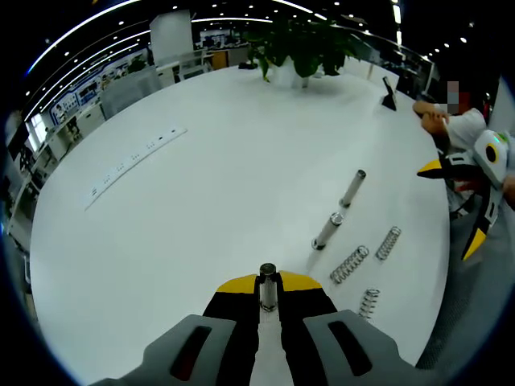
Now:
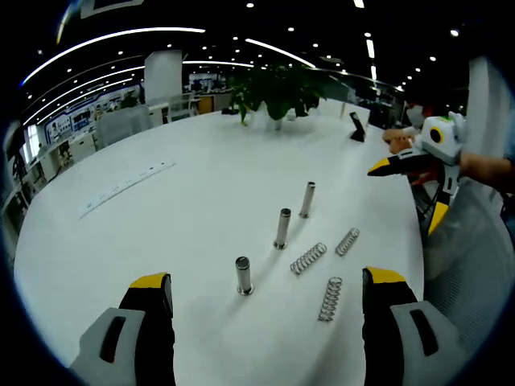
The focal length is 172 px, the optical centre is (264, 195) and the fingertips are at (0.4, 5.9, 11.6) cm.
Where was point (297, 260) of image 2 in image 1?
[338, 268]
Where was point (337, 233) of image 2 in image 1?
[377, 230]
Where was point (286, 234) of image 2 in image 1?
[328, 236]
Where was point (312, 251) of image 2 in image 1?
[354, 256]
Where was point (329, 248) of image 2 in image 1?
[370, 251]
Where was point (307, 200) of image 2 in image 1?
[352, 191]
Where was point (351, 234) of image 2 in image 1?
[392, 234]
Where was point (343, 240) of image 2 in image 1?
[384, 241]
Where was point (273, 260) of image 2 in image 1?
[311, 265]
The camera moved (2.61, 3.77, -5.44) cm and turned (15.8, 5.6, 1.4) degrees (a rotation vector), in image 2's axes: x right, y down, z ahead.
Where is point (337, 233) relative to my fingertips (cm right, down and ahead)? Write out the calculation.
Same point in image 1: (377, 230)
Lens distortion: noticeable, but triangulation still works here
Corrected for the turn = (377, 230) rotated by (-15.8, -5.6, -1.4) degrees = (365, 277)
Disparity in y = 277 - 233 = 44 px
Pixels from centre = 277 - 195 = 82 px
Depth = (focal length × move down - pixels from centre × move ahead) / disparity = (172 × 3.77 - 82 × (-5.44)) / 44 = (648.44 - (-446.08)) / 44 = 1094.52 / 44 = 24.9 cm
Right of the camera ≈ 11.5 cm
Down from the camera ≈ 5.9 cm
Offset = (right, down, depth) - fingertips = (11.5, 5.9, 24.9) - (0.4, 5.9, 11.6) = (11.1, 0.0, 13.3) cm
If I closed now, would that point be between the fingertips? no
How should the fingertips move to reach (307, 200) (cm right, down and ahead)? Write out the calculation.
Same point in image 1: (352, 191)
Lens distortion: small
Corrected for the turn = (352, 191) rotated by (-15.8, -5.6, -1.4) degrees = (334, 237)
Disparity in y = 237 - 200 = 37 px
Pixels from centre = 237 - 195 = 42 px
Depth = (focal length × move down - pixels from centre × move ahead) / disparity = (172 × 3.77 - 42 × (-5.44)) / 37 = (648.44 - (-228.48)) / 37 = 876.92 / 37 = 23.7 cm
Right of the camera ≈ 6.1 cm
Down from the camera ≈ 0.7 cm
Offset = (right, down, depth) - fingertips = (6.1, 0.7, 23.7) - (0.4, 5.9, 11.6) = (5.7, -5.2, 12.1) cm
If I closed now, would that point be between the fingertips? no
